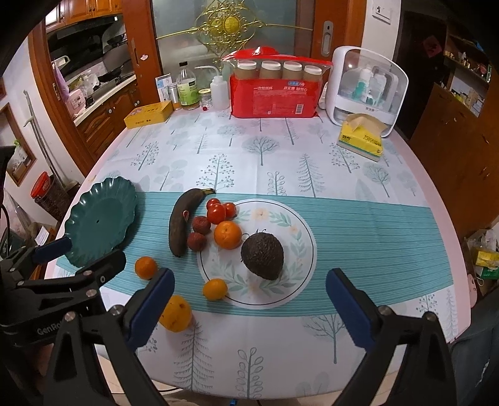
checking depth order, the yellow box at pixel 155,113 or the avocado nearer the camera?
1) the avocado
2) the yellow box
1
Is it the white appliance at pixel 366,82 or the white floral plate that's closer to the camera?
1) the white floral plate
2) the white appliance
1
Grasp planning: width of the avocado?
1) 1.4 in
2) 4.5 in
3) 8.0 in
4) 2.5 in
4
